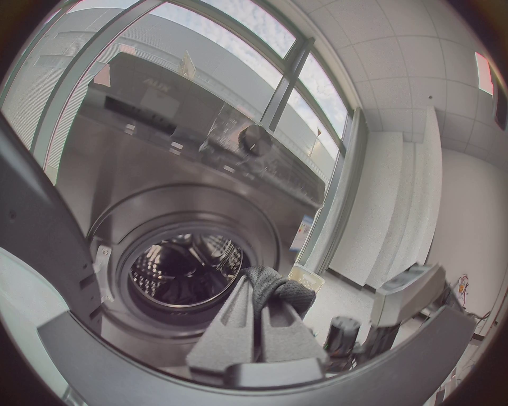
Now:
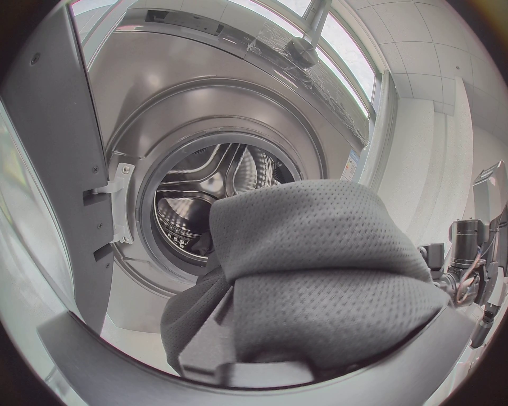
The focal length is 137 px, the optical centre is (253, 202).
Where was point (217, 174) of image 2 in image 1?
hidden
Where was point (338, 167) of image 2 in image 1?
[290, 234]
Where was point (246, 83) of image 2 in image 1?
[198, 183]
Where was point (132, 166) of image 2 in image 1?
[110, 250]
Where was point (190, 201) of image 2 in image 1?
[160, 248]
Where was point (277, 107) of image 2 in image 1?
[228, 199]
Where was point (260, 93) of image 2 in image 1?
[212, 190]
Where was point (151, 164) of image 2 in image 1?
[124, 249]
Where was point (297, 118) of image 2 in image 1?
[247, 204]
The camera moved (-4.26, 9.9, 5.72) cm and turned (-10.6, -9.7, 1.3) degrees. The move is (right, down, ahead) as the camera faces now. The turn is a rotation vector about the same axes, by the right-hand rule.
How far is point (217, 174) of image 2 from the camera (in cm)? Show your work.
Match in image 1: hidden, so can't triangulate
Depth by eye ≈ 46.2 cm
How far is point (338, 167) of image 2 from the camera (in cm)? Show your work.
Match in image 1: (290, 234)
Lens distortion: too large to triangulate
Depth by eye ≈ 29.1 cm
